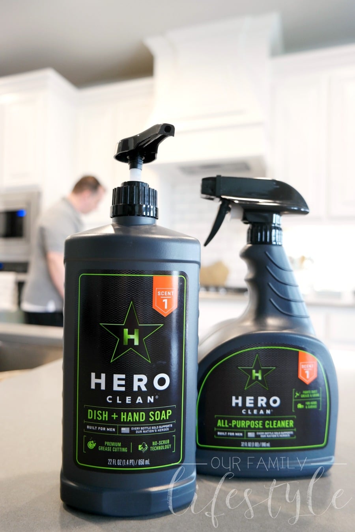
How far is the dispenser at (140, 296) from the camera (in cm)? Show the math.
Edge pixels: (133, 136), (128, 516)
Real span ≈ 28.6 cm
Apparent span = sqrt((133 - 128)^2 + (516 - 136)^2) = 380 px
Focal length ≈ 360 px
Depth = focal length * real span / apparent span = 360 * 28.6 / 380 = 27.1 cm
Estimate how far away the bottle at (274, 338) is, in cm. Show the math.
Edge pixels: (272, 180), (265, 478)
Real span ≈ 28.1 cm
Apparent span = sqrt((272 - 265)^2 + (478 - 180)^2) = 298 px
Depth = focal length * real span / apparent span = 360 * 28.1 / 298 = 33.9 cm
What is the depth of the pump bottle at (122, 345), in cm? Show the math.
Edge pixels: (134, 136), (127, 517)
Real span ≈ 28.7 cm
Apparent span = sqrt((134 - 127)^2 + (517 - 136)^2) = 381 px
Depth = focal length * real span / apparent span = 360 * 28.7 / 381 = 27.1 cm
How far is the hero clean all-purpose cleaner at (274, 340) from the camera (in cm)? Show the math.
Edge pixels: (268, 179), (266, 477)
Real span ≈ 28.1 cm
Apparent span = sqrt((268 - 266)^2 + (477 - 179)^2) = 298 px
Depth = focal length * real span / apparent span = 360 * 28.1 / 298 = 33.9 cm
